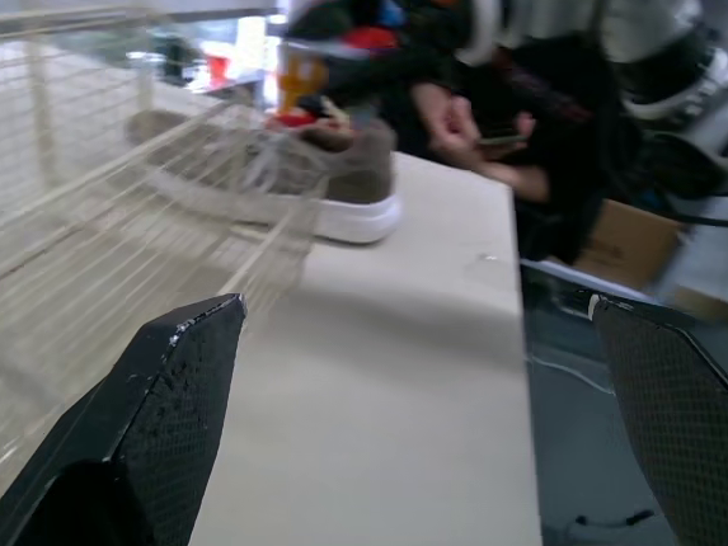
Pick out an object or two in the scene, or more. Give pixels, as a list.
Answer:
- basket (117,196)

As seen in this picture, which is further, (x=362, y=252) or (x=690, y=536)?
(x=362, y=252)

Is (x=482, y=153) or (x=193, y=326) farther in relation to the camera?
(x=482, y=153)

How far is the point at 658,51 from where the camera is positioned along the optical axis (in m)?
0.301

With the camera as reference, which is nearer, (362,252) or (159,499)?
(159,499)

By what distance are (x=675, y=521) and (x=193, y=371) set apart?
0.075 m

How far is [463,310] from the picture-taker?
17.25 inches

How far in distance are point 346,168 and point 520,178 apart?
1.887 ft

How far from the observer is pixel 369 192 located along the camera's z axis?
46.7 cm

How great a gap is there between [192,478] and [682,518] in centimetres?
7.2

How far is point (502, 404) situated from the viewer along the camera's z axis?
355 mm

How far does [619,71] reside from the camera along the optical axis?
32.1cm

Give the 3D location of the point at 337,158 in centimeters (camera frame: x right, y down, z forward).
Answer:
(-2.4, -10.1, 43.8)

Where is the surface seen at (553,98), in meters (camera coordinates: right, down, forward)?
(0.345, -0.319, 0.899)

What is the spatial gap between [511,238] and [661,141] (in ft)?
0.848

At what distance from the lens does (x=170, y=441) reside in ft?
0.221

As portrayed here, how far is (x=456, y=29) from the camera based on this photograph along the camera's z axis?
0.295m

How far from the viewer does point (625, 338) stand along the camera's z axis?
8.9cm
